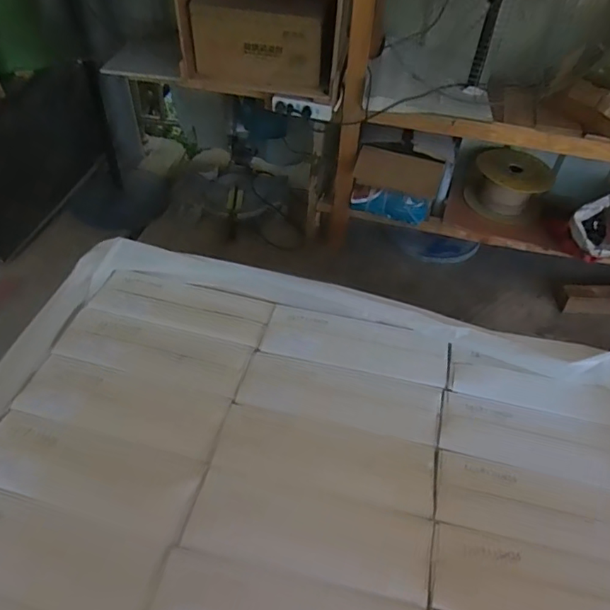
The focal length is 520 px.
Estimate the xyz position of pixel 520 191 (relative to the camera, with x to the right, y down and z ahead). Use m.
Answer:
(0.878, -0.463, 2.135)

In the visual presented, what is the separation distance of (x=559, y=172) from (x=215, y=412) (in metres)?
2.168

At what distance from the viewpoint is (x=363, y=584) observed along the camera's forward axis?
2.143 ft

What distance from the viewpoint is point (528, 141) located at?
1800 mm

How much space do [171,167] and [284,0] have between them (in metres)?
1.035

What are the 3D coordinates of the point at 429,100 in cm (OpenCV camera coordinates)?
(42.1, -69.5, 177.9)

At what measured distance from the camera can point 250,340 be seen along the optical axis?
0.898 metres

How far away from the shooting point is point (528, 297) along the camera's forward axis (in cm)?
207.9

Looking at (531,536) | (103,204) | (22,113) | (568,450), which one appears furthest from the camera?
(103,204)

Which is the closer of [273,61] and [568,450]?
[568,450]

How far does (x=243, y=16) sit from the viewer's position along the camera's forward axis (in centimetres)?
167.0

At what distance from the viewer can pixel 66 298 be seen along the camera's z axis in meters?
0.912

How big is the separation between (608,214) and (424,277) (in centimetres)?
71.0

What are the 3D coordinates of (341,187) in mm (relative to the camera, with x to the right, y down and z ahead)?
(141, -454, 2035)

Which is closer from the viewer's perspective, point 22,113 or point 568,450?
point 568,450

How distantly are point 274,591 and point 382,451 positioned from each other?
0.803 feet

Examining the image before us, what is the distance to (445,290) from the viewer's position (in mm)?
2183

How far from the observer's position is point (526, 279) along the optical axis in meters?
2.138

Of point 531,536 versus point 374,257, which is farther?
point 374,257

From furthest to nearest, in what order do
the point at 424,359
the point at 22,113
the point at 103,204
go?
the point at 103,204 > the point at 22,113 > the point at 424,359

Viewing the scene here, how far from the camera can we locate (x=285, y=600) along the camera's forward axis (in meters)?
0.637

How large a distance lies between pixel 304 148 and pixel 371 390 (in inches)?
59.23

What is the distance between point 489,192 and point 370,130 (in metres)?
0.630
